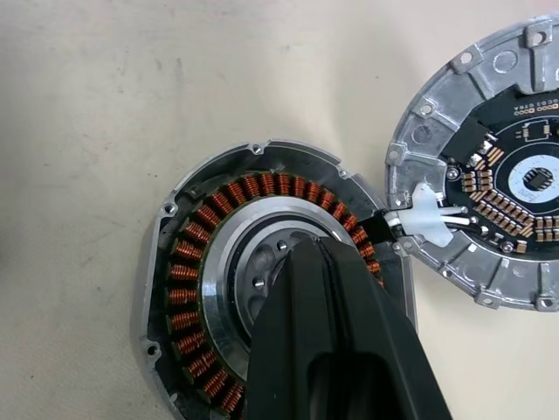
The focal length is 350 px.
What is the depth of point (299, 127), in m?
0.157
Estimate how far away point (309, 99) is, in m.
0.165
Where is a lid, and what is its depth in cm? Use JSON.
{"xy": [476, 139], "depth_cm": 11.1}
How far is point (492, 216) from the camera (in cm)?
11.6
